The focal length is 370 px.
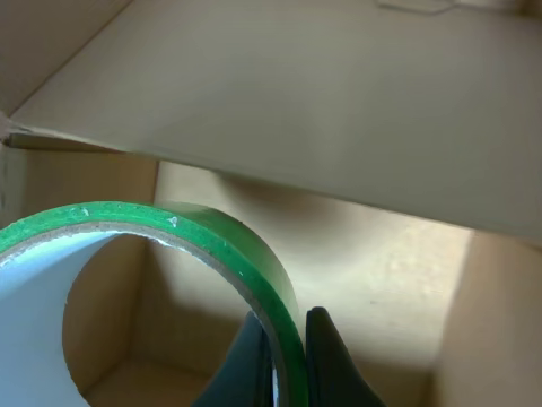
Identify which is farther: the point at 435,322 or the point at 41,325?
the point at 435,322

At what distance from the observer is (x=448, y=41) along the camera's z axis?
158mm

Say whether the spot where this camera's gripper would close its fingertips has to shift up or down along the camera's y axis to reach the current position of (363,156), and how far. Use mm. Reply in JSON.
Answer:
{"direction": "up", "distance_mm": 49}

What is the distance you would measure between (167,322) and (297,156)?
0.165 meters

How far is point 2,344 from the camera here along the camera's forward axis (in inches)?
3.92

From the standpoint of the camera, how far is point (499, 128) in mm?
122

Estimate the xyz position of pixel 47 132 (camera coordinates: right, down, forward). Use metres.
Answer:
(-0.072, -0.023, 0.122)

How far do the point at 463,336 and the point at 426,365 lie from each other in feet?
0.137

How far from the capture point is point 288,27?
158 mm

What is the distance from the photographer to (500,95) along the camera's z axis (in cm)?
13.3

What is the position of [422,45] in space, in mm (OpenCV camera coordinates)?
(66, -69, 155)

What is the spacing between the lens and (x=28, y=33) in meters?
0.125

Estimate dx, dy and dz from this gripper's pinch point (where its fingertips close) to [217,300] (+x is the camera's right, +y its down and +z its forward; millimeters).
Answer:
(-38, 24, 130)

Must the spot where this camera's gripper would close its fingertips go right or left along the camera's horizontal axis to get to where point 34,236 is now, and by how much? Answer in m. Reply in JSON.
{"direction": "left", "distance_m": 0.055}

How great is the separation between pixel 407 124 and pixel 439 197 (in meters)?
0.031

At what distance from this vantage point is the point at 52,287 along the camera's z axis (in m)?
0.115

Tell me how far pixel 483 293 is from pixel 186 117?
14.8cm

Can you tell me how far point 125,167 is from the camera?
0.191 m

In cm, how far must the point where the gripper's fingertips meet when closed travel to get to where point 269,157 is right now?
5.2

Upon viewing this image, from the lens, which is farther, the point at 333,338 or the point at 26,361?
the point at 26,361

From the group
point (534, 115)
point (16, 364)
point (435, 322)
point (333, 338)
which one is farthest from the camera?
point (435, 322)

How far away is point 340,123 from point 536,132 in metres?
0.070

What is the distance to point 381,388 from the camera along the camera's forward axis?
21.0 cm

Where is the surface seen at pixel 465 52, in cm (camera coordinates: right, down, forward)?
(8.4, -6.5, 15.2)

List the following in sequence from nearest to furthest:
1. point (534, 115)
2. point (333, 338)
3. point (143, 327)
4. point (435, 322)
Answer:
point (333, 338)
point (534, 115)
point (435, 322)
point (143, 327)

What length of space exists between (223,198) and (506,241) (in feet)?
0.480
